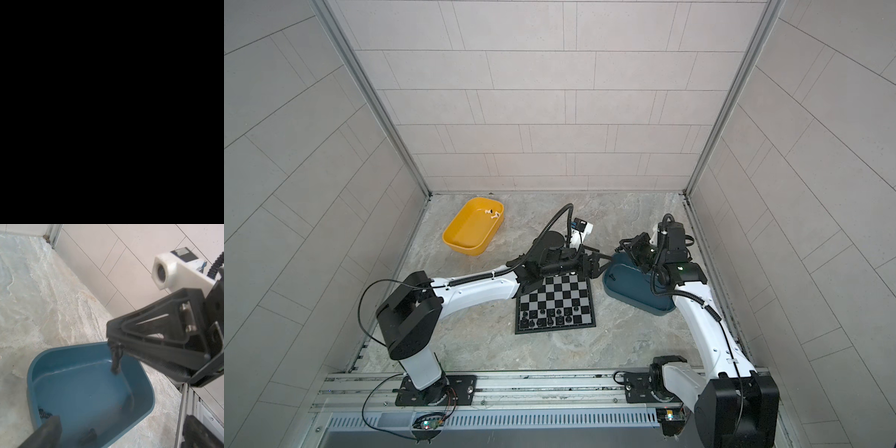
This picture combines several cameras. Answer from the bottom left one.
| forward reach from fingertips to the teal tray at pixel 80,390 | 17.6 centimeters |
| required lateral move for the teal tray at pixel 80,390 | left |
